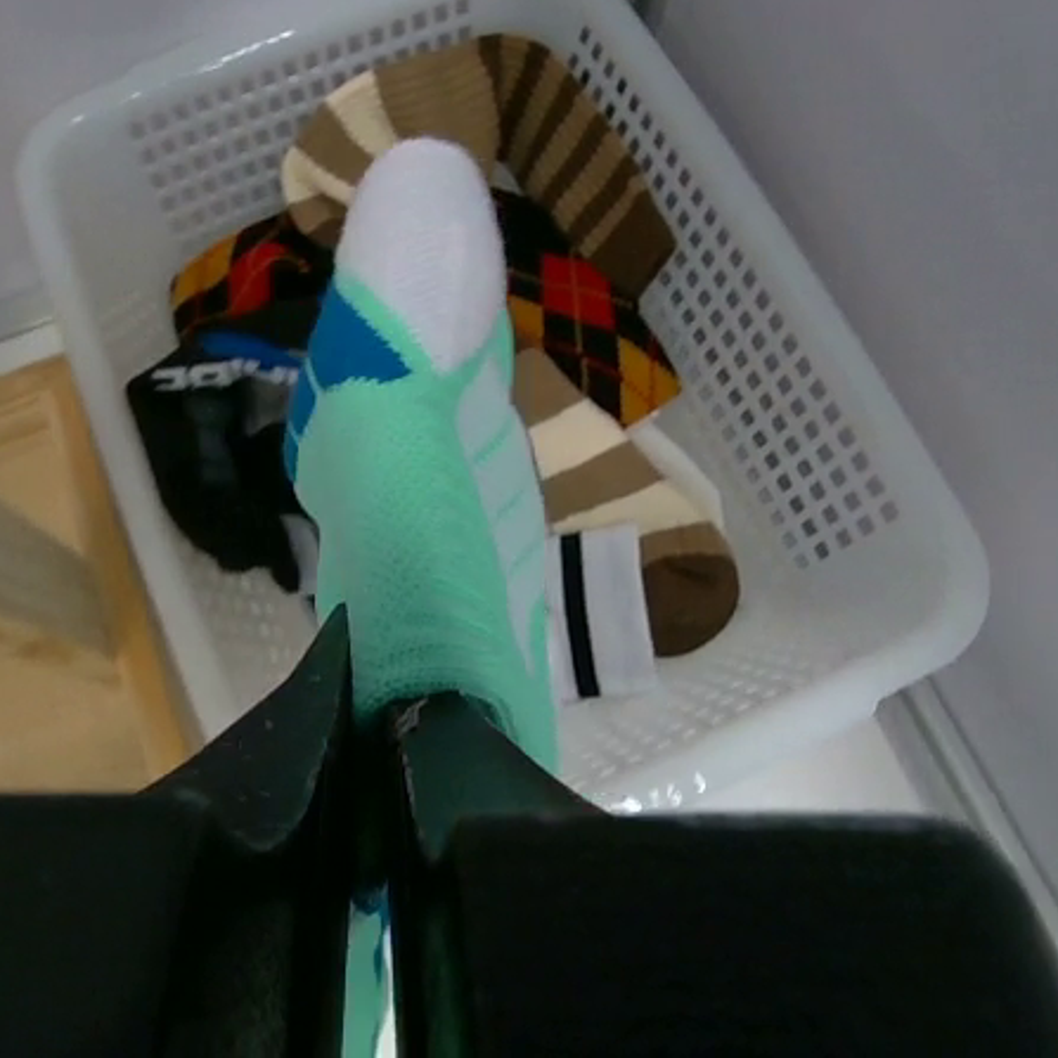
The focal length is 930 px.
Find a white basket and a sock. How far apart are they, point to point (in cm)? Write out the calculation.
White basket: at (862, 571), depth ~ 35.1 cm
Sock: at (600, 484), depth ~ 40.0 cm
Gap across the image ~ 9.6 cm
Depth gap = 40.0 - 35.1 = 4.9 cm
Total distance = sqrt(gap across the image**2 + depth gap**2) = sqrt(9.6**2 + 4.9**2) = 10.8 cm
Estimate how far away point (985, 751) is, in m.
0.392
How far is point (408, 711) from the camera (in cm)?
9.9
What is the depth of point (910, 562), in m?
0.328
